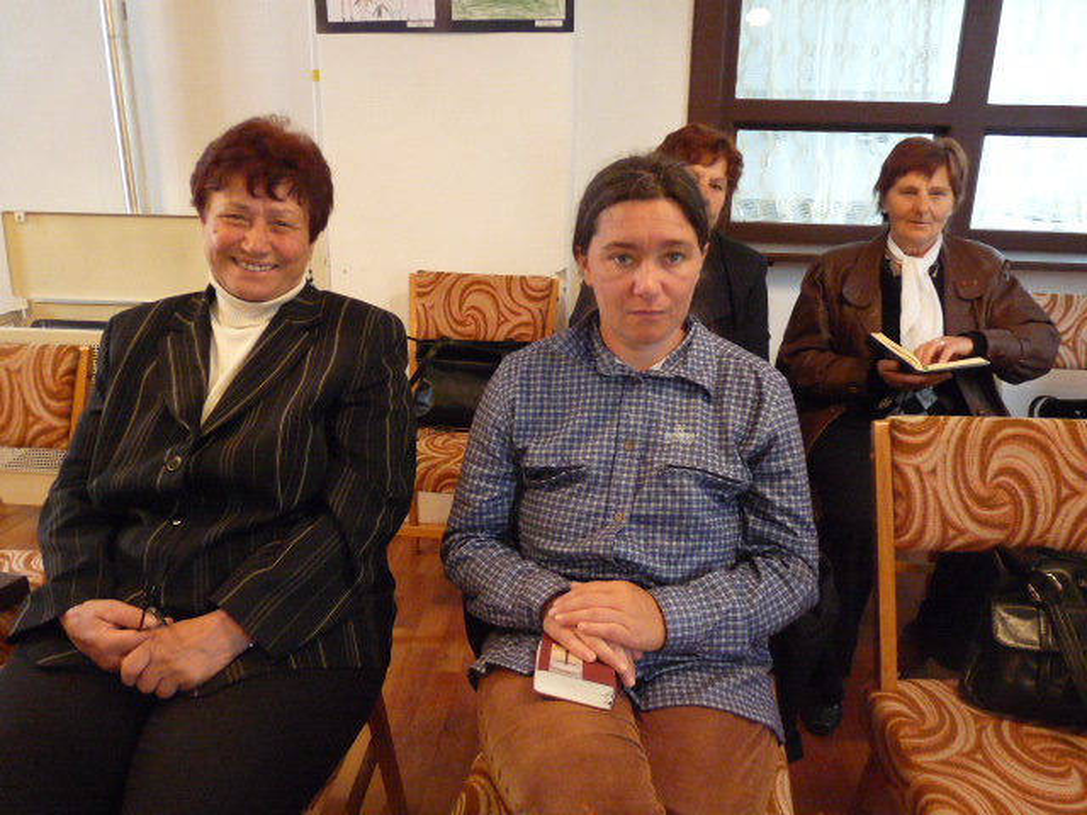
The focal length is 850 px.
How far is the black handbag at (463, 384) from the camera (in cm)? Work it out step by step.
Opposite edges: (414, 341), (527, 342)
Physical size ≈ 31.1 cm
Size in pixels = sqrt((527 - 414)^2 + (342 - 341)^2) = 113 px
Distance = focal length * physical size / size in pixels = 850 * 31.1 / 113 = 233.9 cm
